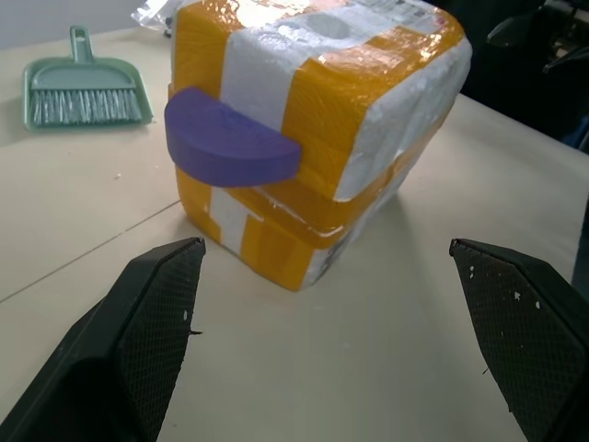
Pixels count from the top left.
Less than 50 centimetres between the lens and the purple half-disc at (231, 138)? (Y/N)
Y

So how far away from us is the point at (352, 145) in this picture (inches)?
The point at (352, 145) sits about 7.5 inches away.

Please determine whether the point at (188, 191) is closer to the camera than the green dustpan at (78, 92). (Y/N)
Y

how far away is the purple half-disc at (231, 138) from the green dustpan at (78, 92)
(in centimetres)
approx 31.7 centimetres

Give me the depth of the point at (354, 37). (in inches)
I'd say 8.8 inches.

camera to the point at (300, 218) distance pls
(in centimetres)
24.9 centimetres, roughly.

